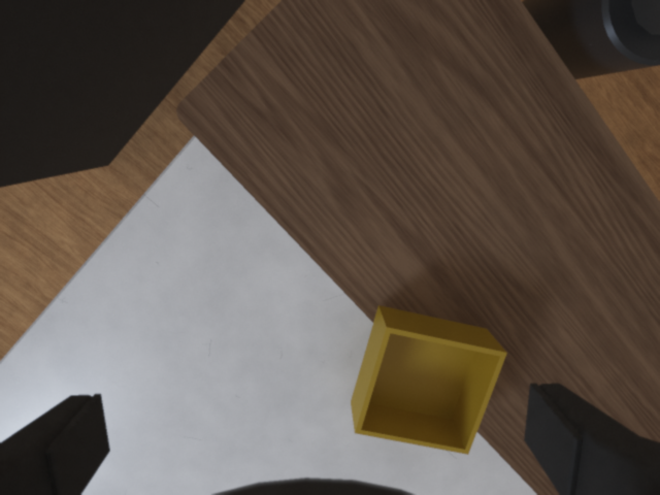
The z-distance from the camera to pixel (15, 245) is 118.5 centimetres.
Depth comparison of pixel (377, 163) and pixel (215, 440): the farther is pixel (215, 440).
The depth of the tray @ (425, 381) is 39.6 centimetres.
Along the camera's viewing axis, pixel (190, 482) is 41.9 centimetres out.
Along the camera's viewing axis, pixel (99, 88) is 77.1 centimetres out.
